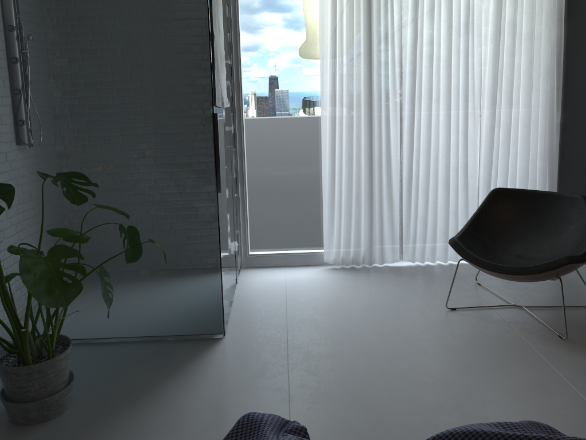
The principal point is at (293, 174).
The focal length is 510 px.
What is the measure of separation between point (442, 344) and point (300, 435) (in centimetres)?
177

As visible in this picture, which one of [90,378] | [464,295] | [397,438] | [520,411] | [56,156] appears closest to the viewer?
[397,438]

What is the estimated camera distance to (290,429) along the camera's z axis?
1.20 meters

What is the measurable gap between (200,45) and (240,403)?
1.75 m

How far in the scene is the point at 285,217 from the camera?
161 inches

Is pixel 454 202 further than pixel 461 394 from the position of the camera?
Yes

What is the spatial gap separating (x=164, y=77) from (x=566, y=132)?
2.98 metres

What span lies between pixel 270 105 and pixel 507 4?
6.35 feet

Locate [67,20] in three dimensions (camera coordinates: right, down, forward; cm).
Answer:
(-116, -80, 261)

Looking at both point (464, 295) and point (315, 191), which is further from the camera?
point (315, 191)

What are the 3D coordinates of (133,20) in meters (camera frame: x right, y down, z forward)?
(-0.83, -0.80, 2.62)

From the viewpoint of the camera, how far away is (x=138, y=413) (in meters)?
2.20

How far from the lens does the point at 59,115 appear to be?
2683mm

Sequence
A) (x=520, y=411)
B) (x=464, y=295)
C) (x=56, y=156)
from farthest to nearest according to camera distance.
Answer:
(x=464, y=295)
(x=56, y=156)
(x=520, y=411)

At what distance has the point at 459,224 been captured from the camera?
402 centimetres

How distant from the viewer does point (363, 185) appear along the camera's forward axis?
396cm

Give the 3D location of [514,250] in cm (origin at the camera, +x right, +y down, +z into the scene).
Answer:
(143, 49, 327)

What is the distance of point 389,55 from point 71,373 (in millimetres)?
2921

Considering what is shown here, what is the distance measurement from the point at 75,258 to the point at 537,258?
274 cm

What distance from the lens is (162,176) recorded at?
2744 mm

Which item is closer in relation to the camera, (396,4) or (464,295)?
(464,295)

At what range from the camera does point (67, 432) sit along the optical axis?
209cm

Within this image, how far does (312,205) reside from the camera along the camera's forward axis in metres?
4.07
